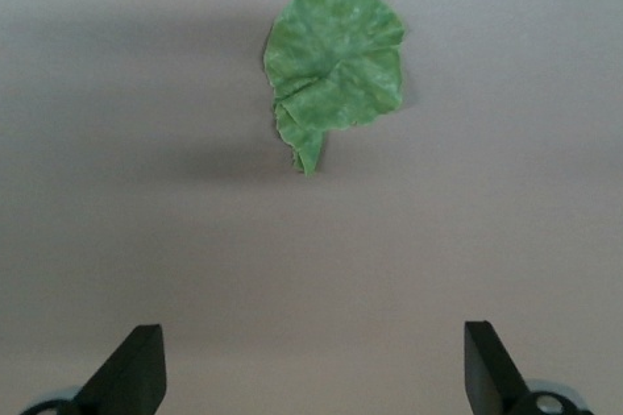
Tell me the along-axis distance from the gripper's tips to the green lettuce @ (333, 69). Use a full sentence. Along the gripper's pointing direction, the green lettuce @ (333, 69) lies ahead of the fingertips by 9.3 inches.
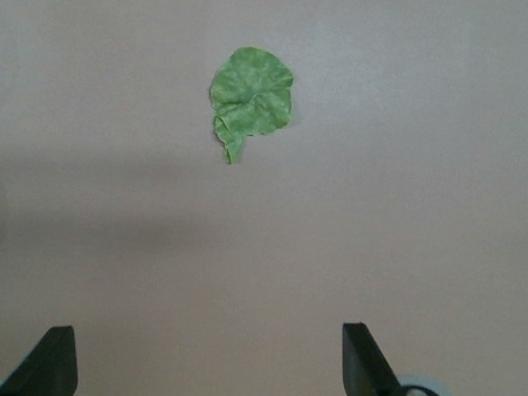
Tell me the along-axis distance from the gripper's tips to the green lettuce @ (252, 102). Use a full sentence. Along the gripper's pointing direction, the green lettuce @ (252, 102) lies ahead of the fingertips by 17.0 inches.
